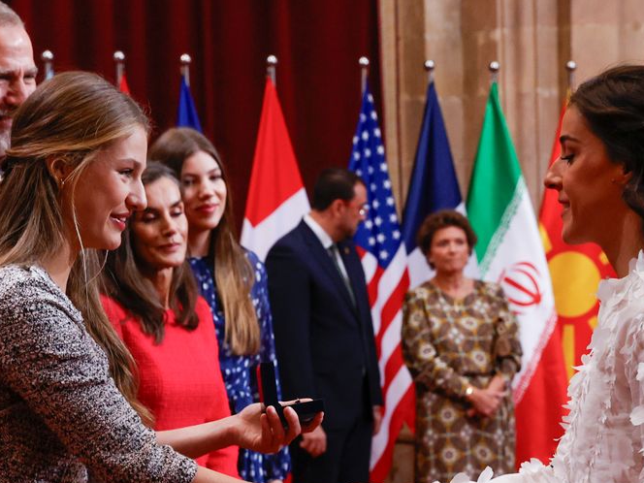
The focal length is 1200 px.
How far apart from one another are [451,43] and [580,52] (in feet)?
2.30

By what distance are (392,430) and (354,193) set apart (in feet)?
3.84

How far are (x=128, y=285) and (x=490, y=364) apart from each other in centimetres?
266

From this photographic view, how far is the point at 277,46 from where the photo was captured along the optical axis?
608 centimetres

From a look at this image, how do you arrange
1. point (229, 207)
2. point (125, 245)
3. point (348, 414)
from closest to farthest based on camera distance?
point (125, 245)
point (229, 207)
point (348, 414)

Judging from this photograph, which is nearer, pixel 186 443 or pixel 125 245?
pixel 186 443

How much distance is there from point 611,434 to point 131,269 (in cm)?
143

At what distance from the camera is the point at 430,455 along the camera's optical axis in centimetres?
518

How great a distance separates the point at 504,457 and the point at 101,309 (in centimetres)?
305

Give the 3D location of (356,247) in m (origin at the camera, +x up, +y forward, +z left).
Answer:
(-0.03, 5.52, -0.16)

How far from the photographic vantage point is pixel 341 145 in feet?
20.4

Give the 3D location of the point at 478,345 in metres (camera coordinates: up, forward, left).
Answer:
(-0.45, 5.18, -0.68)

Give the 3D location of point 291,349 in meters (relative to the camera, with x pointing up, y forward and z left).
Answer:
(-0.43, 4.82, 0.12)

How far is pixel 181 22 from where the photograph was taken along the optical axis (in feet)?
19.4

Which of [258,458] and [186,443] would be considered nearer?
[186,443]

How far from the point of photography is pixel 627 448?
182 centimetres

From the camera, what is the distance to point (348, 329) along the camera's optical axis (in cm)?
505

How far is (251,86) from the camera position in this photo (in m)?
6.05

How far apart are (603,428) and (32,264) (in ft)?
2.95

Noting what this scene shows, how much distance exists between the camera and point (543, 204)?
5712 mm

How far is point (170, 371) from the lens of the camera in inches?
108

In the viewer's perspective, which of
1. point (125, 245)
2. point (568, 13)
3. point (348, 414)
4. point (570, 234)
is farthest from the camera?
point (568, 13)

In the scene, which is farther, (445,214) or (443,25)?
(443,25)
